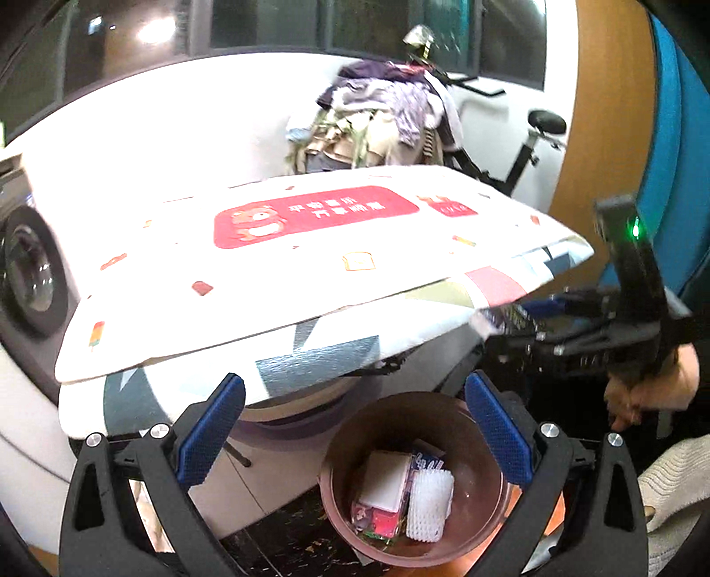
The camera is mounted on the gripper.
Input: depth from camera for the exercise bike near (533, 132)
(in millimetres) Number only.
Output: 889
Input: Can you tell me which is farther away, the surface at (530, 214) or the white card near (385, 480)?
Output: surface at (530, 214)
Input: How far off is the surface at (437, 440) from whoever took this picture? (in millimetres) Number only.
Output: 426
